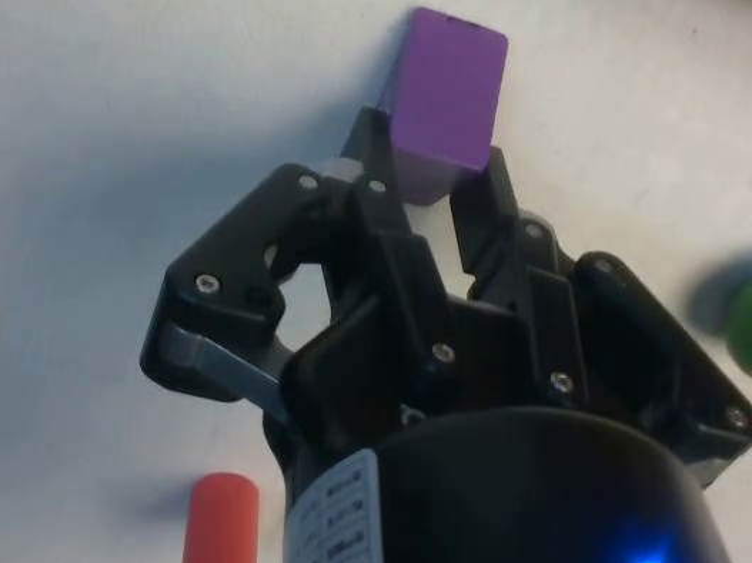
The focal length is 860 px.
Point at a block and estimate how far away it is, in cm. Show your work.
Position in the image: (440, 99)
Endpoints: (381, 99), (495, 119)
Span in the image = sqrt((495 - 381)**2 + (119 - 99)**2) = 116 px
Physical span ~ 3.2 cm
Depth = focal length * physical span / span in the image = 860 * 3.2 / 116 = 23.7 cm
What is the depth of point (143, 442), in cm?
33.9
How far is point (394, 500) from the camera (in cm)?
11.2
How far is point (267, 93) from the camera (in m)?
0.253
